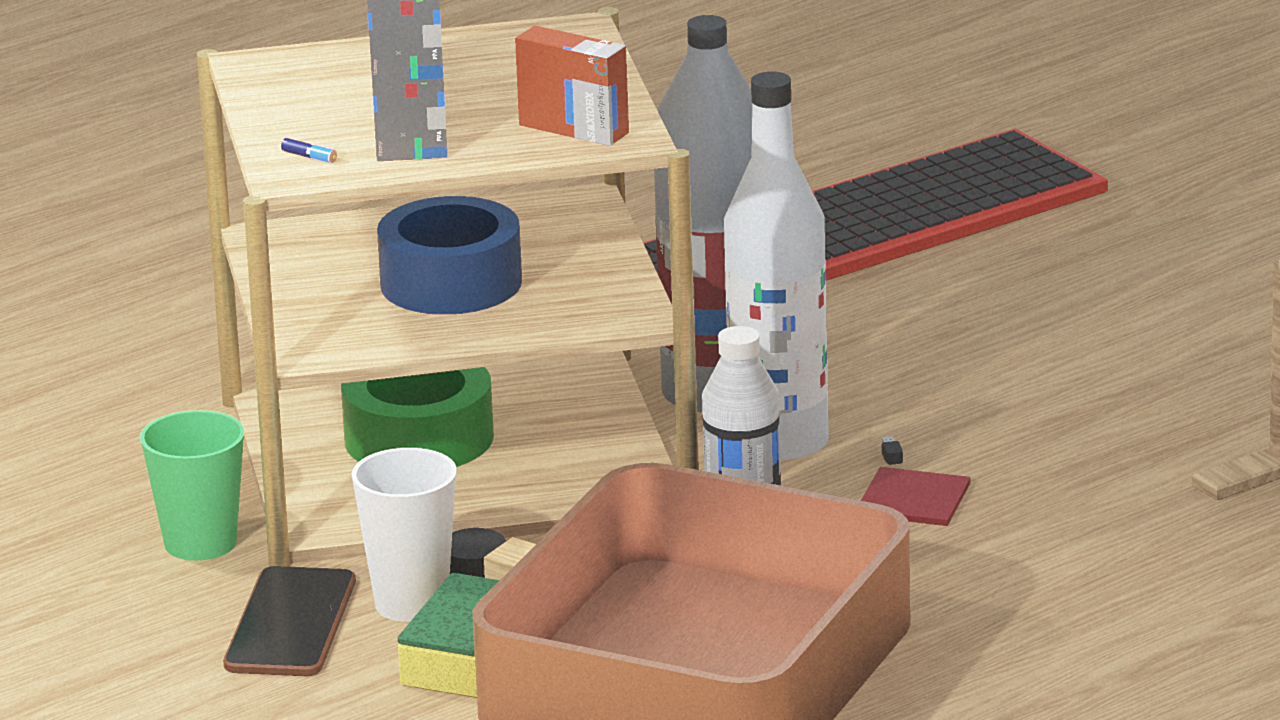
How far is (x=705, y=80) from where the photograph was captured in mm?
4221

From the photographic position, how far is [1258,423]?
14.037 feet

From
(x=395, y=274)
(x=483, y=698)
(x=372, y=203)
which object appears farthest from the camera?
(x=372, y=203)

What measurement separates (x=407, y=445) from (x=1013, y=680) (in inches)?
21.52

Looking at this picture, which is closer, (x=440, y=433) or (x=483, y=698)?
(x=483, y=698)

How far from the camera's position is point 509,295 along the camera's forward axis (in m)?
4.162

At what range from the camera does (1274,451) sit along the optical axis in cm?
420.0

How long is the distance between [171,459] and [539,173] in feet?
1.141

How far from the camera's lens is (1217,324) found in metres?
4.434

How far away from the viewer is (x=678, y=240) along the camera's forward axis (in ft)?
13.329

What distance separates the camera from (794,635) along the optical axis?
13.121 feet

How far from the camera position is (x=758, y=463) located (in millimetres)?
4102

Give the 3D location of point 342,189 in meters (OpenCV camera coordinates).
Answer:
(-0.214, -0.123, 4.002)

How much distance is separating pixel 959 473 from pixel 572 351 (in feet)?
1.088

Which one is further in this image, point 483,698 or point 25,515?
point 25,515

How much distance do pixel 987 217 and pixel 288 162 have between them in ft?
2.539

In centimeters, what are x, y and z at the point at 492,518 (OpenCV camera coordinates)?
(-11.0, 11.9, 415.8)
